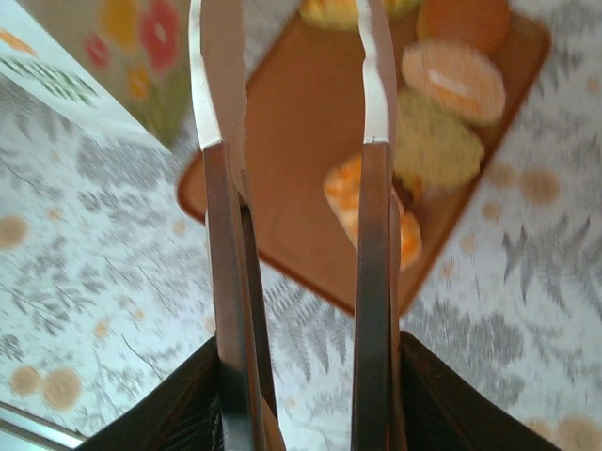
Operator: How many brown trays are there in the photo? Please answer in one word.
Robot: One
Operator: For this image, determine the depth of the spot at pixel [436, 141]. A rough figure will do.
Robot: Approx. 36 cm.
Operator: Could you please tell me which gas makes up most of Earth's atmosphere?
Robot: Nitrogen
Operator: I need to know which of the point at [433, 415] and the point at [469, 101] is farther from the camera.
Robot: The point at [469, 101].
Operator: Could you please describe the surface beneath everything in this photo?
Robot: A pale surface with a leafy pattern
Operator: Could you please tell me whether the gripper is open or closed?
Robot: It is open
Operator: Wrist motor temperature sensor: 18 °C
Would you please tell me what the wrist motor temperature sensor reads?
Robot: 18 °C
